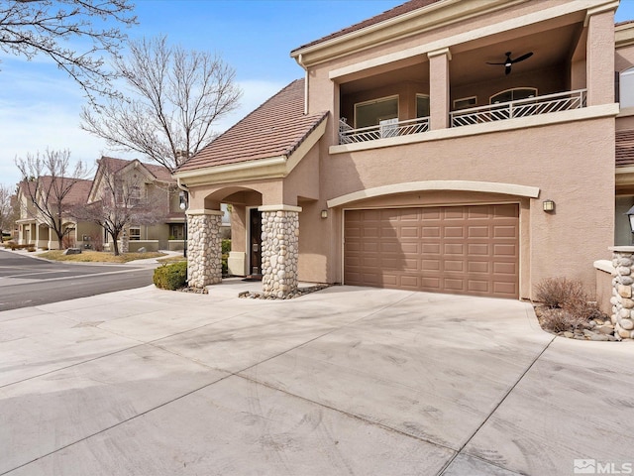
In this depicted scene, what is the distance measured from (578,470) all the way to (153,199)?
32.7 m

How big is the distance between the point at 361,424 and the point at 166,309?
6.74 m

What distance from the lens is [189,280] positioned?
11961mm

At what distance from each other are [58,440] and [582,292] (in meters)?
9.74

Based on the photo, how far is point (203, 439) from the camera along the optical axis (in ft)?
10.3

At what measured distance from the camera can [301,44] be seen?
468 inches

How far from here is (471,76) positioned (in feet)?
37.6

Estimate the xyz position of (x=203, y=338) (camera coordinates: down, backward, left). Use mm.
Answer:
(1801, -6160, 2032)

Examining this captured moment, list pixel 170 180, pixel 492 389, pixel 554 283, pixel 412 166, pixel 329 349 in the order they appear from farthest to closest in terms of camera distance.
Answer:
pixel 170 180 > pixel 412 166 > pixel 554 283 > pixel 329 349 > pixel 492 389

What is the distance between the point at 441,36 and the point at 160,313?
34.7 feet

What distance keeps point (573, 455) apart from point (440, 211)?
25.6ft

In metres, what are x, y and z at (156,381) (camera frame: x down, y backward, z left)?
(1.82, -4.38, 2.05)

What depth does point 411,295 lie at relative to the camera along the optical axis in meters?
9.85

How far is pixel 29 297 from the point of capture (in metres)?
11.4

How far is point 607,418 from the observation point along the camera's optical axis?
343 centimetres

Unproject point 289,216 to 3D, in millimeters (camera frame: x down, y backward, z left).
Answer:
(-622, -10047, 796)

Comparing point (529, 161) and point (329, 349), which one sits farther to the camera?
point (529, 161)

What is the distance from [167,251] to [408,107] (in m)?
28.2

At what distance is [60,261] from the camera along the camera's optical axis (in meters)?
26.7

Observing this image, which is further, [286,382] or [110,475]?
[286,382]

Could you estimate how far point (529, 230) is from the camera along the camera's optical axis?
28.6 feet

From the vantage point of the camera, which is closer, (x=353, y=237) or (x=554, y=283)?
(x=554, y=283)

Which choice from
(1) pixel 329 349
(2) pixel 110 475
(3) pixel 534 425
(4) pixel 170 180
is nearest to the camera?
(2) pixel 110 475
